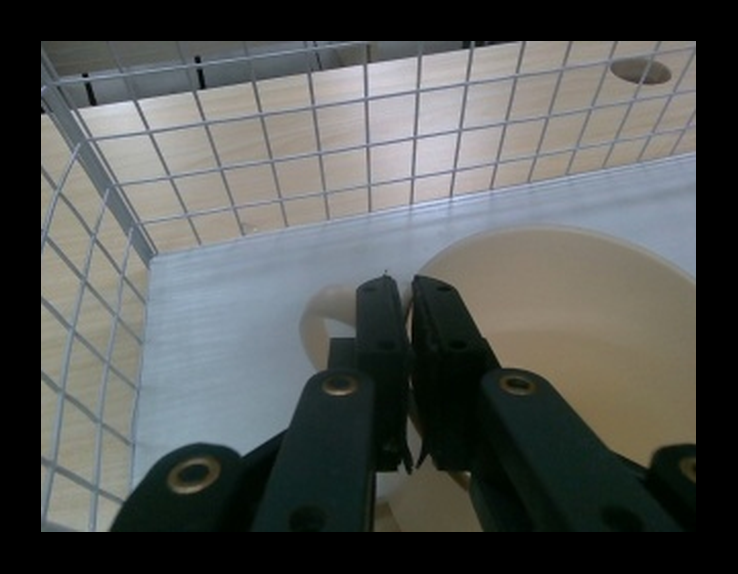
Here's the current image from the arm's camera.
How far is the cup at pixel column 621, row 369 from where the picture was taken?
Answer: 17.5 centimeters.
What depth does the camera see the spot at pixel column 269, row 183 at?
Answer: 30.5 centimeters.
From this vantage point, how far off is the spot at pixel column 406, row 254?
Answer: 24.2 centimeters.
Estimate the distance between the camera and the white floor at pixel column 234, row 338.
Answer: 21.2 centimeters.
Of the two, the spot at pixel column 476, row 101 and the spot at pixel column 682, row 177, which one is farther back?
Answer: The spot at pixel column 476, row 101.
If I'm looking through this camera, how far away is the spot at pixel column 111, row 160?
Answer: 33.0 centimeters.
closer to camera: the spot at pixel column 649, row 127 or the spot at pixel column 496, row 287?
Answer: The spot at pixel column 496, row 287.
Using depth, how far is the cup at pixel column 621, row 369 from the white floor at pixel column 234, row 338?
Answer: 16.8 centimeters.
